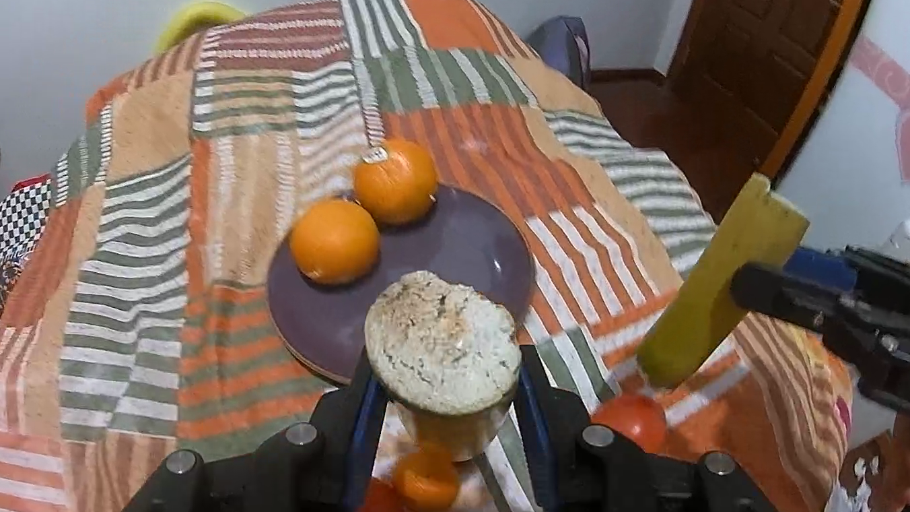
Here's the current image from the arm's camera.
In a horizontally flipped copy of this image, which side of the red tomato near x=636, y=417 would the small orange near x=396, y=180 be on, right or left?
right
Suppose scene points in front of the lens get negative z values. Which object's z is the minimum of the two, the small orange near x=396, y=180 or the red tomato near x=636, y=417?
the small orange
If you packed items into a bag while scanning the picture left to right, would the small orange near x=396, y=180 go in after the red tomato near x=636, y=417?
no
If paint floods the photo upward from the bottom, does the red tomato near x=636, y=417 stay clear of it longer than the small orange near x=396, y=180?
no
